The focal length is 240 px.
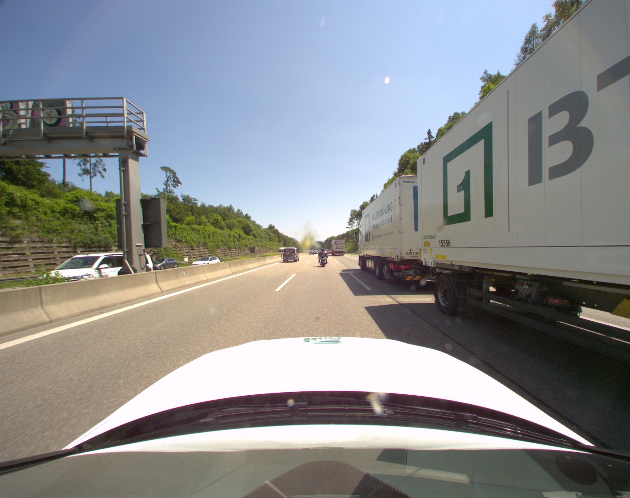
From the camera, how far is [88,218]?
30778mm

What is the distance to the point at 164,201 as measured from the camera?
967cm

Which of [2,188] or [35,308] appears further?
[2,188]

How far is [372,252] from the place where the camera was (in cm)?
1273

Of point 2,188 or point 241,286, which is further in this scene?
point 2,188

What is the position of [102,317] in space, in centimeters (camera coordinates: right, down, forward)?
(-514, 163, 560)

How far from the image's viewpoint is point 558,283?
3.27 m

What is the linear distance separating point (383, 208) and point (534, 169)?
286 inches

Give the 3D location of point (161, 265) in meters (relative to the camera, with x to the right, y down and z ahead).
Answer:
(-10.04, 1.12, 15.02)

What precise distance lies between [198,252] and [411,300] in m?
57.8

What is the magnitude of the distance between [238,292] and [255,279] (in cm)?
374

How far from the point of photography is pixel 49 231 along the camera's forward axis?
85.9 feet

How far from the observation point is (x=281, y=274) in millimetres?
14911

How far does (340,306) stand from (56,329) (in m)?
6.01

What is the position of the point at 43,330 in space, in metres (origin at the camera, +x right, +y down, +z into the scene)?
(-5.52, 1.62, 4.71)

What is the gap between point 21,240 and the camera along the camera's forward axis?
76.0 ft

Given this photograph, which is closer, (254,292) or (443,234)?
(443,234)

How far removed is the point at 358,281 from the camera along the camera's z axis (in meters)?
10.9

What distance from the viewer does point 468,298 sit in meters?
4.53

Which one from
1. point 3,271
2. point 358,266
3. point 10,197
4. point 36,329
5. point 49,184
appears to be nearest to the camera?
point 36,329

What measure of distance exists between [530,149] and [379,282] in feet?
25.8

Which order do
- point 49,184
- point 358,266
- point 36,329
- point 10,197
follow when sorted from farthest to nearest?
point 49,184
point 10,197
point 358,266
point 36,329

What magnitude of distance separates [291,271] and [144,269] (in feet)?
29.4
